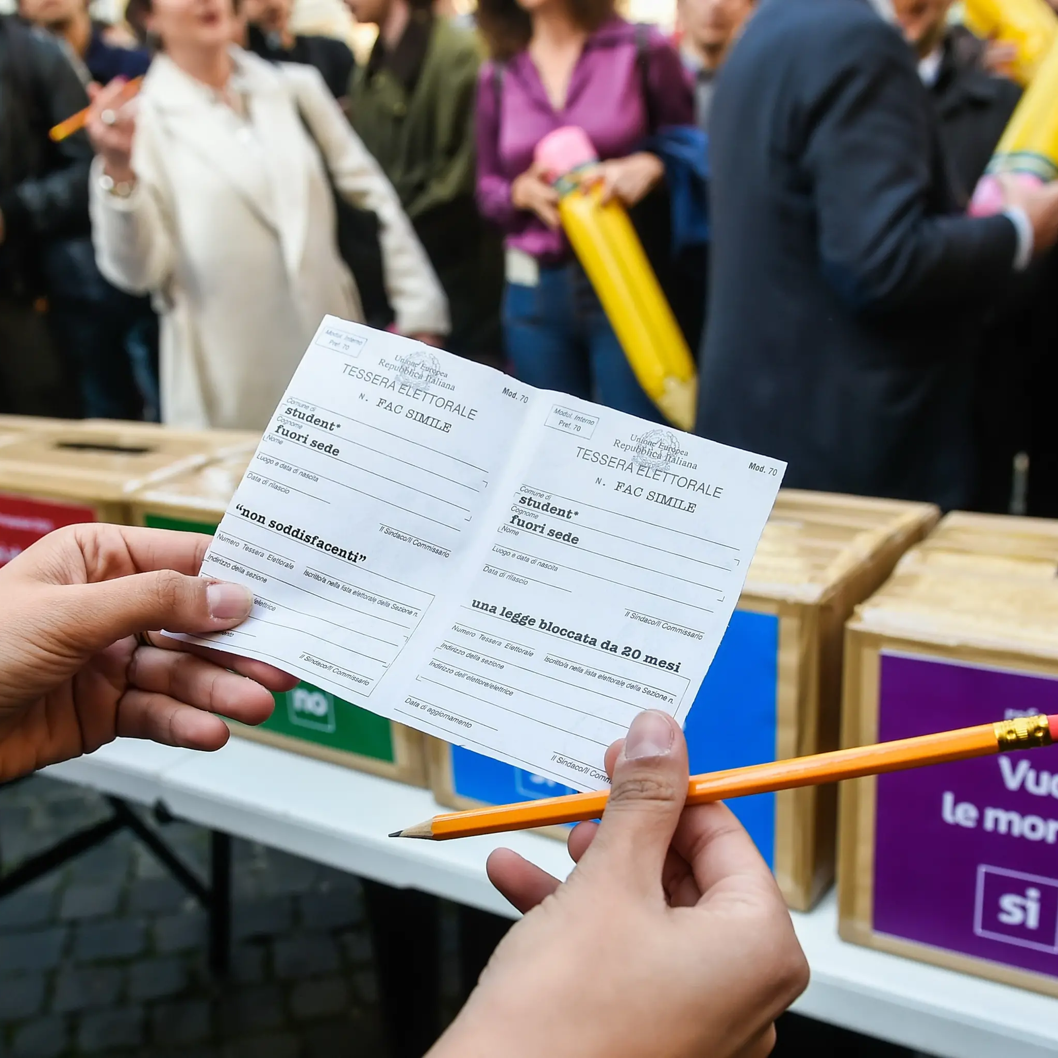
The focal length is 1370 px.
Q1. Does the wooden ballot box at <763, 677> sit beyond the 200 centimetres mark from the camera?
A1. no

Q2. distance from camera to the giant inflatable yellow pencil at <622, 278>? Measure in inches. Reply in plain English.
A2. In this image, the depth of the giant inflatable yellow pencil at <622, 278> is roughly 94 inches.

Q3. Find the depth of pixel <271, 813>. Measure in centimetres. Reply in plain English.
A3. Measured from the camera, pixel <271, 813> is 157 centimetres away.

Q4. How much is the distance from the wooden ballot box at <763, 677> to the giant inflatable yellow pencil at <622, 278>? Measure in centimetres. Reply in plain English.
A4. distance from the wooden ballot box at <763, 677> to the giant inflatable yellow pencil at <622, 278> is roughly 123 centimetres

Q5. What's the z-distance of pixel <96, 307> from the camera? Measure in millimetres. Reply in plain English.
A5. Measured from the camera, pixel <96, 307> is 3173 millimetres away.

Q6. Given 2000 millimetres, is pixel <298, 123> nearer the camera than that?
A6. no

